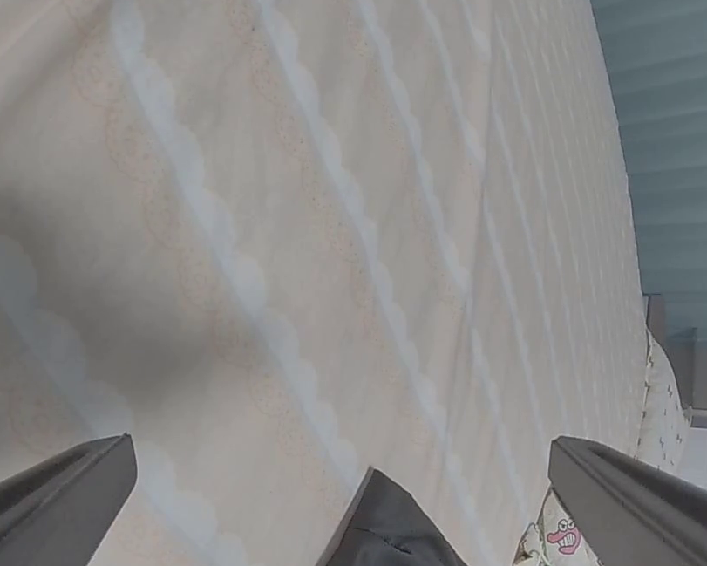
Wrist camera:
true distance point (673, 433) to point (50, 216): 170.1 centimetres.
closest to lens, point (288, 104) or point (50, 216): Point (50, 216).
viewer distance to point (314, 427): 21.7 centimetres.
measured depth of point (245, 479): 18.5 centimetres.
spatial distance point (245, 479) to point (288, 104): 16.8 centimetres.
